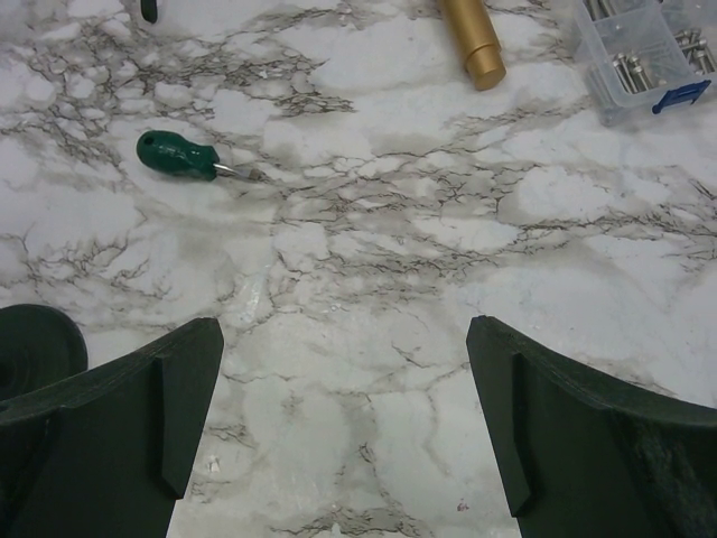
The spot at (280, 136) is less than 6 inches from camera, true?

No.

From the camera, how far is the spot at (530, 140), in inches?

About 13.2 inches.

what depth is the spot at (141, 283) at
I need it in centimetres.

About 34.5 centimetres.

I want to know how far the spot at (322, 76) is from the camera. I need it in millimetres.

About 373 millimetres.

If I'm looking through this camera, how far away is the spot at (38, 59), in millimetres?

About 415 millimetres.

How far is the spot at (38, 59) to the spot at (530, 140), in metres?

About 0.457 metres.

